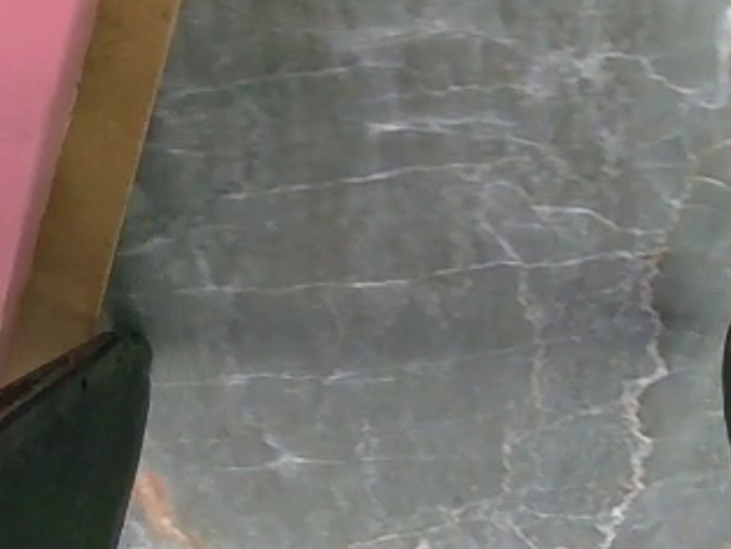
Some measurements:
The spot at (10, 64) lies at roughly 11.5 centimeters from the camera.
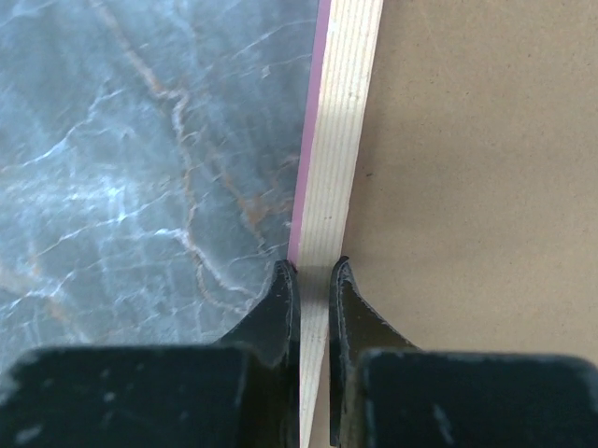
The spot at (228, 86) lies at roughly 13.4 centimeters from the camera.
